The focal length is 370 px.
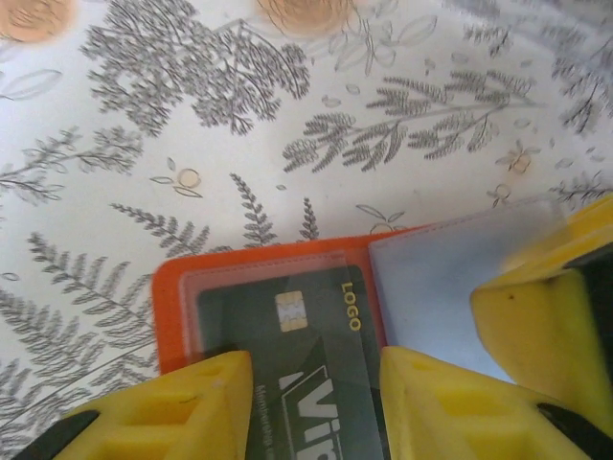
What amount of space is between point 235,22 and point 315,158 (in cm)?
6.4

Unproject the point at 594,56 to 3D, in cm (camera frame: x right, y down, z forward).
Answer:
(12.2, -7.5, 15.9)

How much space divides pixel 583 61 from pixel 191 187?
0.172 meters

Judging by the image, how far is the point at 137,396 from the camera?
69 millimetres

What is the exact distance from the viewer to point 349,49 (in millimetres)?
150

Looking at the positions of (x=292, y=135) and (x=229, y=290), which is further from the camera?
(x=292, y=135)

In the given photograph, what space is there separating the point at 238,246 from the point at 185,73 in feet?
0.230

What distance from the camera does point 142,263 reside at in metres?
0.130

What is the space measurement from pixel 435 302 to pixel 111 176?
0.121 meters

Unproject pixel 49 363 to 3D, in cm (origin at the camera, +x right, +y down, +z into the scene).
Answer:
(-8.6, 4.4, 12.2)

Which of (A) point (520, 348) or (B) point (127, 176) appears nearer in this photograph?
(A) point (520, 348)

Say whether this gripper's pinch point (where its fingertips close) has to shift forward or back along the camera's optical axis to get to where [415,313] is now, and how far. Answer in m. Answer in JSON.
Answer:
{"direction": "forward", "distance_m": 0.027}

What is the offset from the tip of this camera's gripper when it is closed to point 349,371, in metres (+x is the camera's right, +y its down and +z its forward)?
(0.010, 0.008, 0.018)

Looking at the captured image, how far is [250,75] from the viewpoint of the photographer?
0.144 metres

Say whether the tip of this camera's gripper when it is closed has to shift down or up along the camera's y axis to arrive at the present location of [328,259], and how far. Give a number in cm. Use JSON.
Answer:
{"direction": "up", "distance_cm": 2.5}

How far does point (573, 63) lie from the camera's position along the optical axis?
0.158 meters

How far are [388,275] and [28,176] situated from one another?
13.1 centimetres

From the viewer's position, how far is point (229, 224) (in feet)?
0.442

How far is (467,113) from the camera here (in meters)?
0.150

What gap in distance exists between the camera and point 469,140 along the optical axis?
14.8 cm

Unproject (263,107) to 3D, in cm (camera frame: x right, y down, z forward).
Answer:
(-1.8, -4.7, 14.3)

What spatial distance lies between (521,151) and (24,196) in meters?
0.188

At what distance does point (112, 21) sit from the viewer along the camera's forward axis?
0.143 m

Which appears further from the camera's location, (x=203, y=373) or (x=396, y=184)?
(x=396, y=184)

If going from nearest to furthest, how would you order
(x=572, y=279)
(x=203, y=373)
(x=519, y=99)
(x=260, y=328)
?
(x=572, y=279), (x=203, y=373), (x=260, y=328), (x=519, y=99)

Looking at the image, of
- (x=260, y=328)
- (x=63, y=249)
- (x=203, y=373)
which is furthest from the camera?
(x=63, y=249)

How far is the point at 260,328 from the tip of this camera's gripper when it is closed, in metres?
0.022
